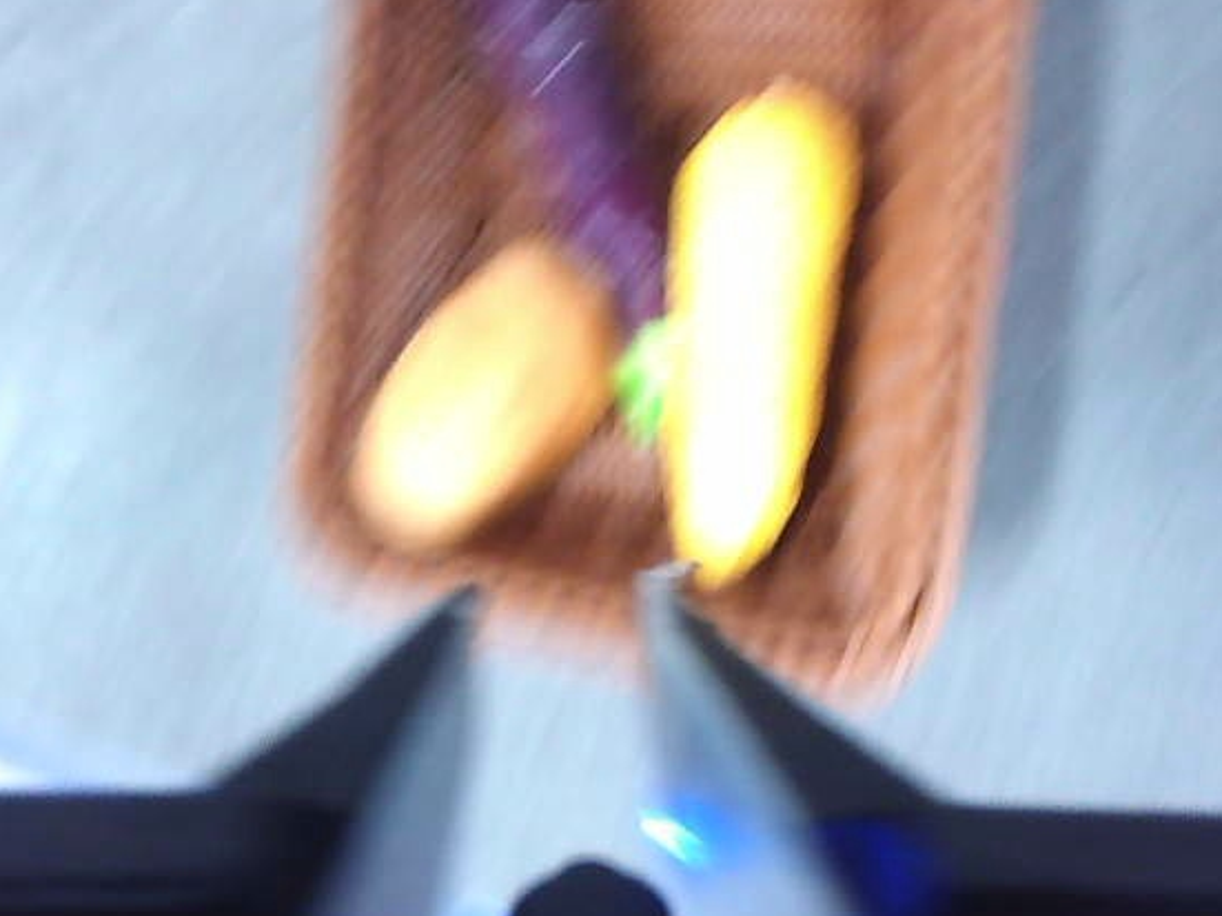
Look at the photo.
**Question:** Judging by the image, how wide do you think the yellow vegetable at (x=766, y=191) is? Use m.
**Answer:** ~0.04m

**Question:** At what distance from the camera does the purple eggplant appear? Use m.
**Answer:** ~0.29m

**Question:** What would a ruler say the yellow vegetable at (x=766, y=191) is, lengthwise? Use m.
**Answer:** ~0.16m

